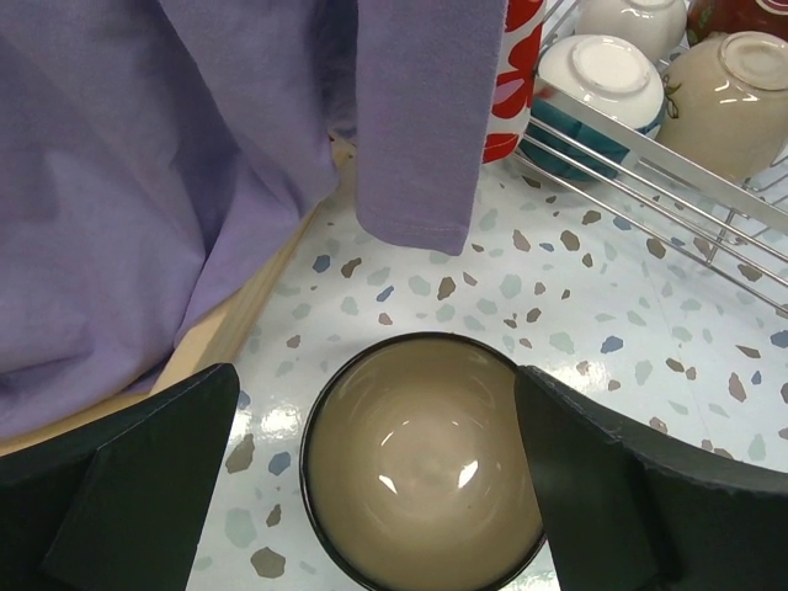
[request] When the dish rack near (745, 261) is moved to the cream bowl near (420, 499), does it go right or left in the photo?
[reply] left
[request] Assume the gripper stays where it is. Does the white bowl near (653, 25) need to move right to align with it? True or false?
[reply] false
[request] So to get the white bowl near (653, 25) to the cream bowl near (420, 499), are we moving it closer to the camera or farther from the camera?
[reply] closer
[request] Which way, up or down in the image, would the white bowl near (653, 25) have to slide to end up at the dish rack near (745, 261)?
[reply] down
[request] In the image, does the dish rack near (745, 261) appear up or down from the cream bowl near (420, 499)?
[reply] up
